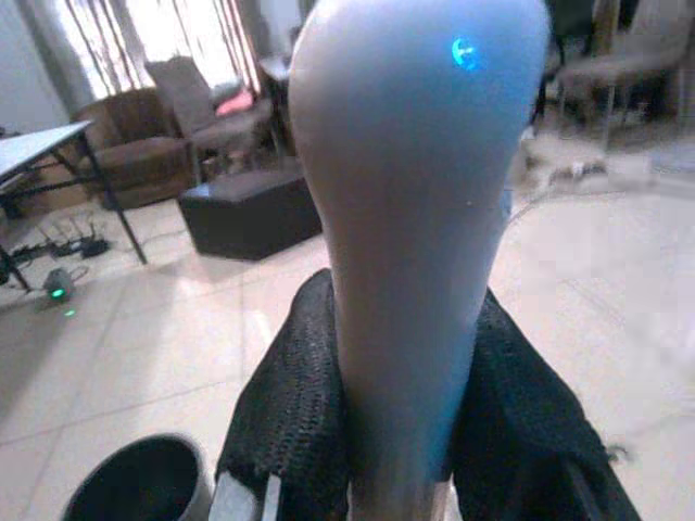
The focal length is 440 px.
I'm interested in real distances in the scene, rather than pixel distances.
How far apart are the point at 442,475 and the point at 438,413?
0.054 feet

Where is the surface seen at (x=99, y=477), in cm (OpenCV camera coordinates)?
(-44.5, 37.8, 78.2)

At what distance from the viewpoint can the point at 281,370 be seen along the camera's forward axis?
2.42 inches

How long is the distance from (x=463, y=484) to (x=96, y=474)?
912mm

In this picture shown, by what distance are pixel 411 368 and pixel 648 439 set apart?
1067 millimetres

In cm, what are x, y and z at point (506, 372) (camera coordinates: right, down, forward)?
(2.1, 1.5, 6.1)

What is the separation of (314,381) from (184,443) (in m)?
0.87

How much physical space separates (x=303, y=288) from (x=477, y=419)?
34 millimetres

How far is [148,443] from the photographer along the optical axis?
82.1 centimetres

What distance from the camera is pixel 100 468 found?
0.78 m

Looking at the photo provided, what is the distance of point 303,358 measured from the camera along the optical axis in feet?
0.20

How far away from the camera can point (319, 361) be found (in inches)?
2.44

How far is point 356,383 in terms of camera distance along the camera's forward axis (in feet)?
0.20

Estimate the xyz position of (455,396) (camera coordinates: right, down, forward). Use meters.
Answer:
(0.015, 0.019, 0.063)

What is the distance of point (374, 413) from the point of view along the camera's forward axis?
0.06 meters

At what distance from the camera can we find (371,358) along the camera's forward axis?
0.193 ft

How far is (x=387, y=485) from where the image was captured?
0.232 ft
